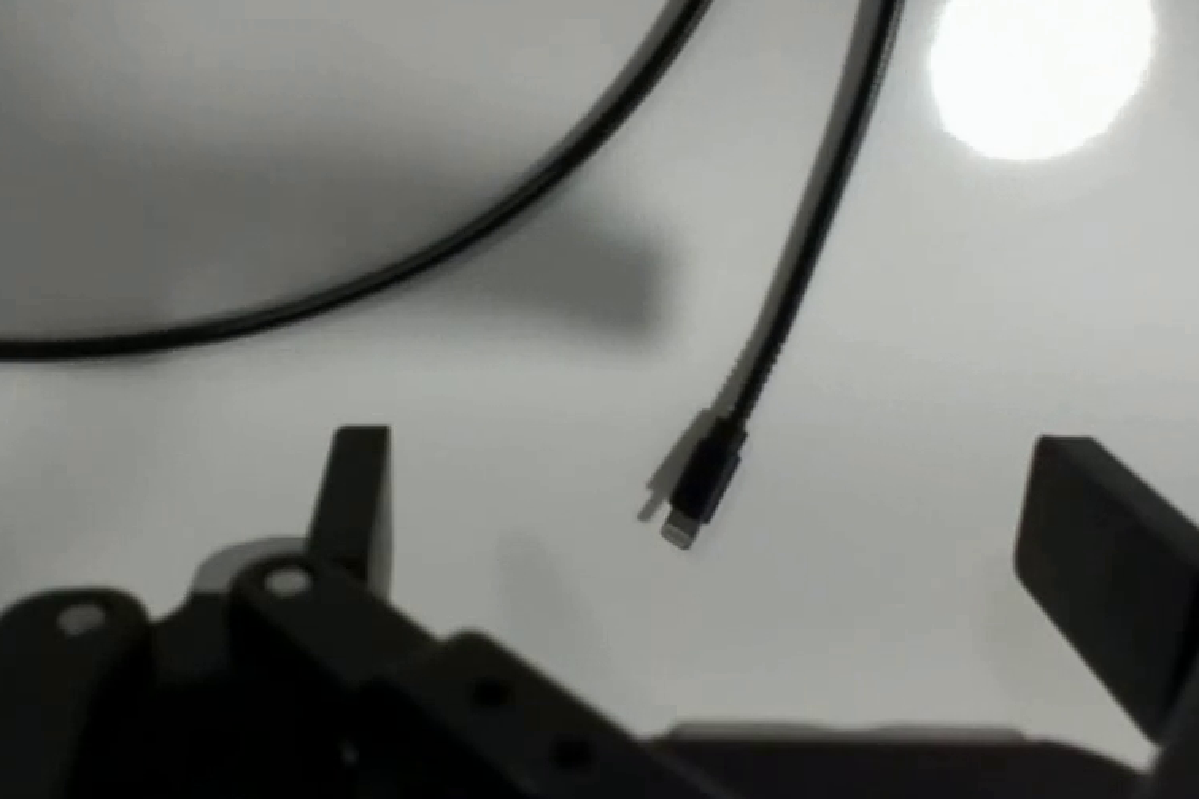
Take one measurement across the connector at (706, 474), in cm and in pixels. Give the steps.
Real size: about 2.6 cm
Edge pixels: (674, 543), (731, 421)
Apparent size = sqrt((731 - 674)^2 + (543 - 421)^2) = 135 px
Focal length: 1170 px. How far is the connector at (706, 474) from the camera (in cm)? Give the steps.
Distance = focal length * real size / apparent size = 1170 * 2.6 / 135 = 22.5 cm
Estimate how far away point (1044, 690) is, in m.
0.260
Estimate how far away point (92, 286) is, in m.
0.196
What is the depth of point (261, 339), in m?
0.204
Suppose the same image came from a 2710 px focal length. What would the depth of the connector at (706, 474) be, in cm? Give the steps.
Distance = focal length * real size / apparent size = 2710 * 2.6 / 135 = 52.2 cm
